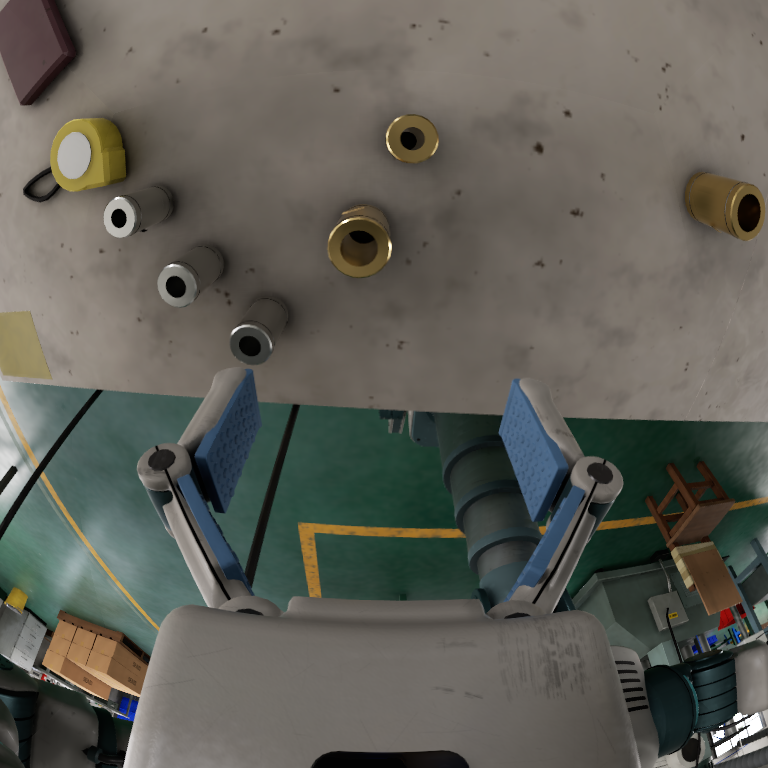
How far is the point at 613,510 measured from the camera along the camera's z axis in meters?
1.813

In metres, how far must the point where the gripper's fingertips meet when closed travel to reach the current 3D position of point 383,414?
0.871

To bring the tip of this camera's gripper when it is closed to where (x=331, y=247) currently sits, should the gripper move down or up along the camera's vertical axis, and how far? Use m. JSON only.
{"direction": "up", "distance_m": 0.101}

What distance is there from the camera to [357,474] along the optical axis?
1.611 metres

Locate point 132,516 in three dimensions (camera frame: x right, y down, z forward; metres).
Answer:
(-1.413, 0.744, 1.854)

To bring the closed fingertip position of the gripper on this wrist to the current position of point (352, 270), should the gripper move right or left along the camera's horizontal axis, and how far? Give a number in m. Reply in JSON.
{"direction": "left", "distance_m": 0.021}

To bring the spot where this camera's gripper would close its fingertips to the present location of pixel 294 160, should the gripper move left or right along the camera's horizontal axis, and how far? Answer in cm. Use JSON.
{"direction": "left", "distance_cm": 7.3}

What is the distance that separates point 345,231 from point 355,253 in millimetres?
41

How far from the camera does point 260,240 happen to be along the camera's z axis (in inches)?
12.74

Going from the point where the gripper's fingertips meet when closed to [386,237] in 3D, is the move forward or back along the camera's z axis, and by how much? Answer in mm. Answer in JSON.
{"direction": "forward", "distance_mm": 122}

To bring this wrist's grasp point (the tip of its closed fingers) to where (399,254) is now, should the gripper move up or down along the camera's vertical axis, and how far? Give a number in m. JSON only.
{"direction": "up", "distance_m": 0.120}

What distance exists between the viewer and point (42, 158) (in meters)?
0.254

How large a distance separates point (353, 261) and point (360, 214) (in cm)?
3.5

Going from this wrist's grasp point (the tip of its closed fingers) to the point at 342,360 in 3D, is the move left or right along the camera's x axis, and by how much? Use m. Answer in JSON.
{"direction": "left", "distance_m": 0.040}

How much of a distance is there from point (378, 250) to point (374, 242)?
57 mm

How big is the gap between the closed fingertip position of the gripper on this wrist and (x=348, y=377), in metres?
0.269

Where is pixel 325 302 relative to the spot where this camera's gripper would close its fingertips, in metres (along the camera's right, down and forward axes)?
(-0.053, -0.082, 0.221)

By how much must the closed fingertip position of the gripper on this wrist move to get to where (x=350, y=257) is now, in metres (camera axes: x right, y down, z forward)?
(-0.024, -0.100, 0.145)

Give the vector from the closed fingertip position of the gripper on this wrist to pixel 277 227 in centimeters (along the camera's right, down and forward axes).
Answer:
(-9.1, -14.3, 18.2)

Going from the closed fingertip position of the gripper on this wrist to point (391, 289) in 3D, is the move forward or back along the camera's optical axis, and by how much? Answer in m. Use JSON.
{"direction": "forward", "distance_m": 0.215}
